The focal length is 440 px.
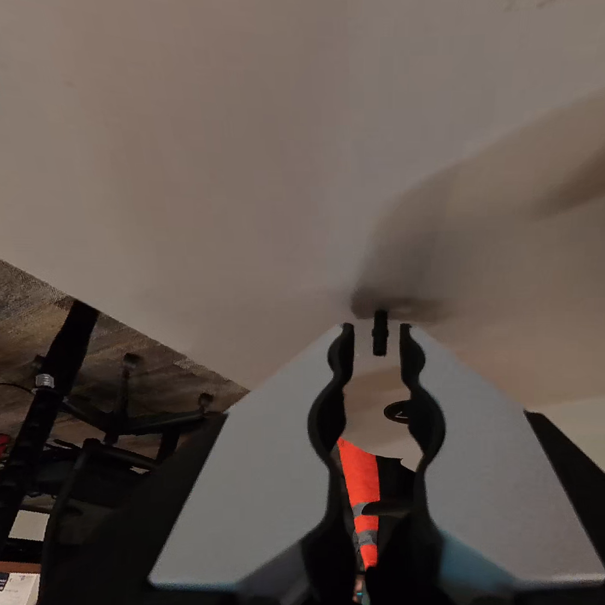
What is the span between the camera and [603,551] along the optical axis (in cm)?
5.4

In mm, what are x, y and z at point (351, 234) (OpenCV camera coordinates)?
(15, -17, 126)

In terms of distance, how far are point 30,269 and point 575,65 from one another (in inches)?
6.41

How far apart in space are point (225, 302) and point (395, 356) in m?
0.069

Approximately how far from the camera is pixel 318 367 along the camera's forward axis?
110 mm

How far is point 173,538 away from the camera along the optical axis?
0.225ft

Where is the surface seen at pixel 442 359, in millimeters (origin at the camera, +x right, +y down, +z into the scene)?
(36, 15, 107)

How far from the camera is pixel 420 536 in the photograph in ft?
0.222

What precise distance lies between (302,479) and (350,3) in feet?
0.269

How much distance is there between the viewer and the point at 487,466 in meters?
0.073

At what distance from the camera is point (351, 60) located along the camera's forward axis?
0.297 feet

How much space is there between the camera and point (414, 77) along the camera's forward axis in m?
0.090

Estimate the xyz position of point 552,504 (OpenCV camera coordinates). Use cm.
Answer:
(4.2, 3.4, 6.3)

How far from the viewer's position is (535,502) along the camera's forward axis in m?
0.064

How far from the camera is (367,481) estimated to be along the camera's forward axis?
1807mm
